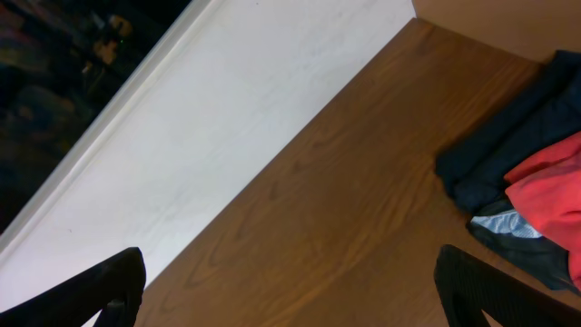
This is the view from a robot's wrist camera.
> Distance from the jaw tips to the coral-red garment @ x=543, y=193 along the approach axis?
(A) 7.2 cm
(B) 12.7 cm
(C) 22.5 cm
C
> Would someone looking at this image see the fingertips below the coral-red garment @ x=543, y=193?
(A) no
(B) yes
B
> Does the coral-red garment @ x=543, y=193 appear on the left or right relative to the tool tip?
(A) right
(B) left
A
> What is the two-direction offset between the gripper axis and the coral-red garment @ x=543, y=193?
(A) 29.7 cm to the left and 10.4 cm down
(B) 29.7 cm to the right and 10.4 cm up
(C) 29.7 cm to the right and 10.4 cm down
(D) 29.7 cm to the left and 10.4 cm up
C
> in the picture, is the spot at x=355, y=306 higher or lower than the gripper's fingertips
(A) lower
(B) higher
A
